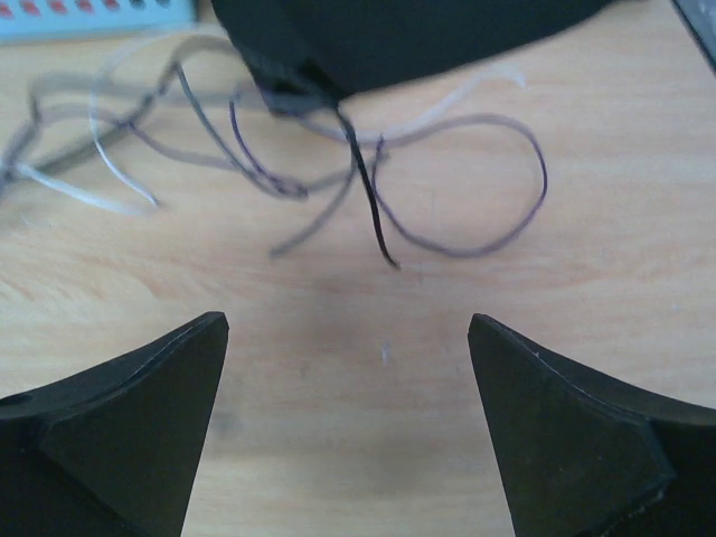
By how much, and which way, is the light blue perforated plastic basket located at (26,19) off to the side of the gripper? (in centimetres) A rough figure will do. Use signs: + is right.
-19
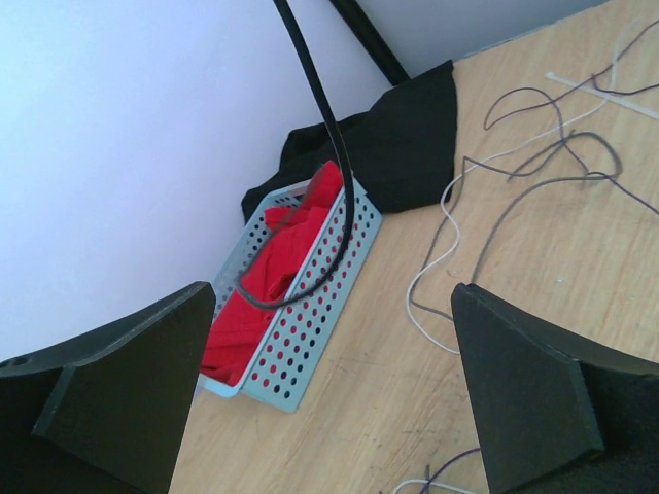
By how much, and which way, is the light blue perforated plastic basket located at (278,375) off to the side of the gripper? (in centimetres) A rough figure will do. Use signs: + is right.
-5
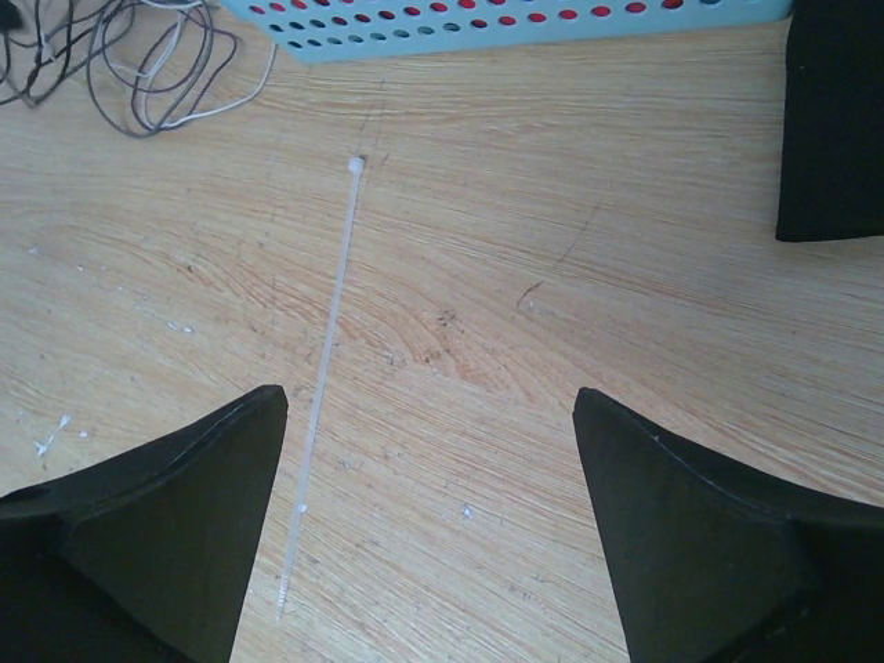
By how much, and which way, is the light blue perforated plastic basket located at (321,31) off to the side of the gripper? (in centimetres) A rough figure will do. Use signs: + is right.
-6
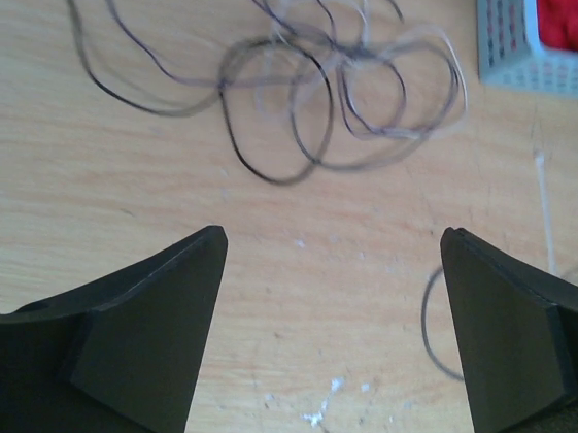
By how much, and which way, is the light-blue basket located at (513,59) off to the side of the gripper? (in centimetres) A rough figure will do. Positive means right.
16
